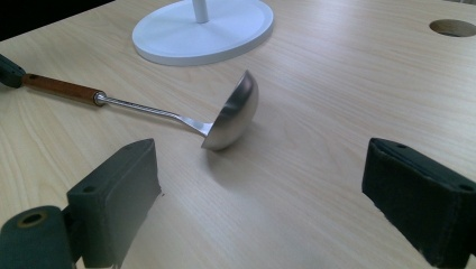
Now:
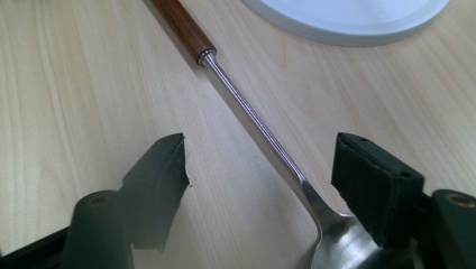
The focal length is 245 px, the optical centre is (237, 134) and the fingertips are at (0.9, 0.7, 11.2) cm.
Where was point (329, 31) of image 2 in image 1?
[209, 55]
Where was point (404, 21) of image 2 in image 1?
[251, 36]
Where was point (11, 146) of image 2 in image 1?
[14, 181]
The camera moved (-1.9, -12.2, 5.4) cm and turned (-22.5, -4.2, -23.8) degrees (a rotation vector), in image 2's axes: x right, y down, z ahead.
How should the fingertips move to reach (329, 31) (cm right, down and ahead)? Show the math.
Same point in image 1: (209, 55)
Lens distortion: small
With the camera's turn undone = (209, 55) rotated by (22.5, 4.2, 23.8) degrees = (288, -73)
Disparity in y = -73 − 31 = -104 px
Pixels from centre = -73 − 134 = -207 px
Depth = (focal length × move down − pixels from centre × move ahead) / disparity = (245 × (-12.2) − (-207) × 5.4) / (-104) = (-2989 − (-1117.8)) / (-104) = -1871.2 / (-104) = 18.0 cm
Right of the camera = (x − centre x) × depth / focal length = (329 − 237) × 18.0 / 245 = 6.8 cm
Down from the camera = (y − centre y) × depth / focal length = (31 − 134) × 18.0 / 245 = -7.6 cm
Offset = (right, down, depth) − fingertips = (6.8, -7.6, 18.0) − (0.9, 0.7, 11.2) = (5.9, -8.3, 6.8) cm
Would closing now pinch that exact spot? no
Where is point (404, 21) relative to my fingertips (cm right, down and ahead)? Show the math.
Same point in image 1: (251, 36)
Lens distortion: small
With the camera's turn undone = (251, 36) rotated by (22.5, 4.2, 23.8) degrees = (349, -79)
Disparity in y = -79 − 21 = -100 px
Pixels from centre = -79 − 134 = -213 px
Depth = (focal length × move down − pixels from centre × move ahead) / disparity = (245 × (-12.2) − (-213) × 5.4) / (-100) = (-2989 − (-1150.2)) / (-100) = -1838.8 / (-100) = 18.4 cm
Right of the camera ≈ 12.7 cm
Down from the camera ≈ -8.6 cm
Offset = (right, down, depth) − fingertips = (12.7, -8.6, 18.4) − (0.9, 0.7, 11.2) = (11.8, -9.3, 7.2) cm
Would closing now pinch that exact spot? no
